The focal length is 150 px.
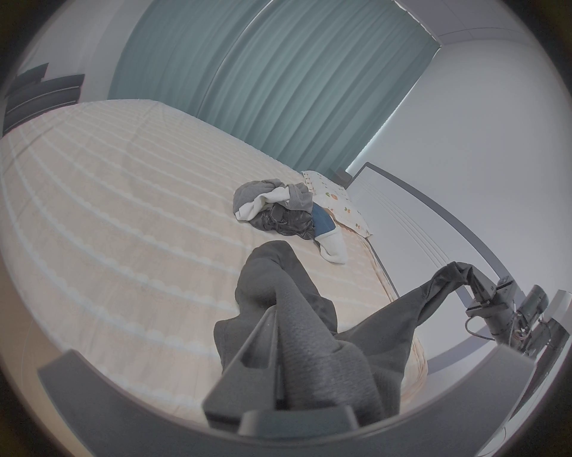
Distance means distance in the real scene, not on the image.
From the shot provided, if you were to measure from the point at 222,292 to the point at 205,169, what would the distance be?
0.46 metres

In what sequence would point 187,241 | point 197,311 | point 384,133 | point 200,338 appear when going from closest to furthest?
point 200,338 < point 197,311 < point 187,241 < point 384,133

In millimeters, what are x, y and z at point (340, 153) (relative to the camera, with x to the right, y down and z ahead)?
(617, -837, 1565)

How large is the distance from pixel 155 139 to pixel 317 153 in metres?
1.50

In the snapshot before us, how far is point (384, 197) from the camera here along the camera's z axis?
3.031 ft

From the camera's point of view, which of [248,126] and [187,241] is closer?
[187,241]

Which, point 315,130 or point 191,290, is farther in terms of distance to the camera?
point 315,130

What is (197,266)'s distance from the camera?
0.26m

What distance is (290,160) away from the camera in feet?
5.28

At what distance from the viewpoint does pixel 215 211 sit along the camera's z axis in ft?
1.28

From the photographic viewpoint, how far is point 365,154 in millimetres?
1391

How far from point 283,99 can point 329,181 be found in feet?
3.08

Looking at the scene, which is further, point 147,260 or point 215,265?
point 215,265

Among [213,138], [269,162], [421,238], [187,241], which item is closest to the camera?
[187,241]

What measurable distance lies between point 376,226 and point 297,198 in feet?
2.33

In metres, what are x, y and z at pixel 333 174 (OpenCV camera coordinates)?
(0.521, -0.587, 1.601)

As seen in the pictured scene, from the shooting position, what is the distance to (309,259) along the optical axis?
1.563 ft

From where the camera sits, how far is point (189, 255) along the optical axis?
26.2 cm

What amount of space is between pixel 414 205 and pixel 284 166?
0.97m

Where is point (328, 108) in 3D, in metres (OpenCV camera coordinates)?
(0.423, -1.197, 1.268)

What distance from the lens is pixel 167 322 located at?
0.538ft

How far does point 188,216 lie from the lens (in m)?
0.32

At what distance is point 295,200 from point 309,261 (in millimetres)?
190
